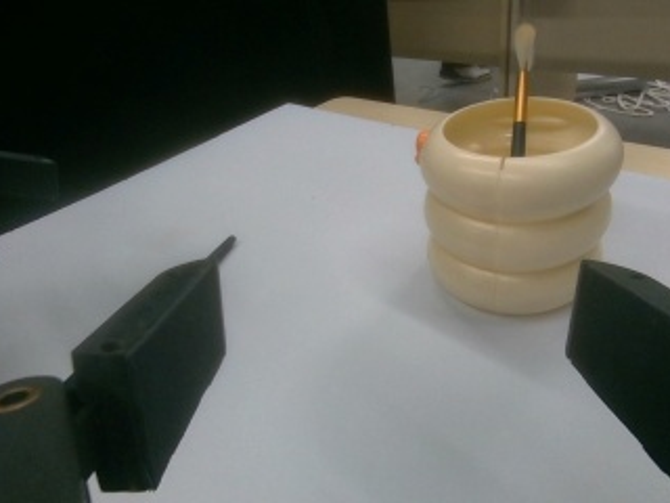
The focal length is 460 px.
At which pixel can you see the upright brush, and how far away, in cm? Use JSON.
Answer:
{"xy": [520, 89], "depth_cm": 26.1}

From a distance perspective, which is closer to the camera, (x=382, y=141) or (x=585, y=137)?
(x=585, y=137)

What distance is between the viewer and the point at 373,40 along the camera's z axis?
53.75 inches

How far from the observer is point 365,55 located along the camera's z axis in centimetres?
140.4

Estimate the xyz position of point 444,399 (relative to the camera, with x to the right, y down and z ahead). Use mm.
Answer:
(55, 74, 226)

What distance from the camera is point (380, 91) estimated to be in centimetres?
145.6

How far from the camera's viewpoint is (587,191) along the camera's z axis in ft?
0.687

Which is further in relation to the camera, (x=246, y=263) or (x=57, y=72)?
(x=57, y=72)

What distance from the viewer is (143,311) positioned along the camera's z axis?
3.01 inches

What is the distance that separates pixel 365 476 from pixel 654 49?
1636mm

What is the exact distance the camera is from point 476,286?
0.834 feet

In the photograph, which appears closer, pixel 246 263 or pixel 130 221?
pixel 246 263

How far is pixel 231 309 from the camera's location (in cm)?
31.2

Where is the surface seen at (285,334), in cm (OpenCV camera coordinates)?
(-3.0, 5.2, 28.4)

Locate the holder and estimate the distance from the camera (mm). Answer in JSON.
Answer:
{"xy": [518, 206], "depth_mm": 210}

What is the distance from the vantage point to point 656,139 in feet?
5.600

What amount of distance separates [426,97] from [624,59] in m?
1.088

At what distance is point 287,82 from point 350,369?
130.2 cm

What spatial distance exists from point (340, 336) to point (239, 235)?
0.505ft
